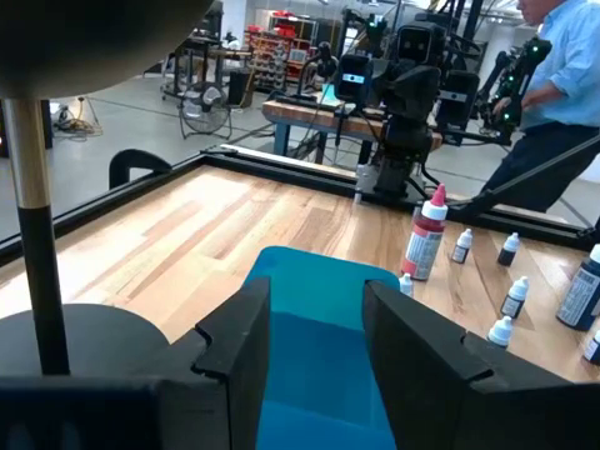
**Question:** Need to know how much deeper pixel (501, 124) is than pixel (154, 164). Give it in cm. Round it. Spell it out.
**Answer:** One hundred nine centimetres

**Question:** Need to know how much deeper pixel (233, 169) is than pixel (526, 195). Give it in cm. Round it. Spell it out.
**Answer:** Eleven centimetres

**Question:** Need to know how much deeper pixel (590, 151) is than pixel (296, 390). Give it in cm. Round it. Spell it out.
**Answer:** Thirty-four centimetres

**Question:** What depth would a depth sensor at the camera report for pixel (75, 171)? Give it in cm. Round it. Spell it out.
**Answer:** Three hundred two centimetres

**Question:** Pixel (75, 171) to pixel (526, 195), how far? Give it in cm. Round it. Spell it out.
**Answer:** Three hundred fifteen centimetres

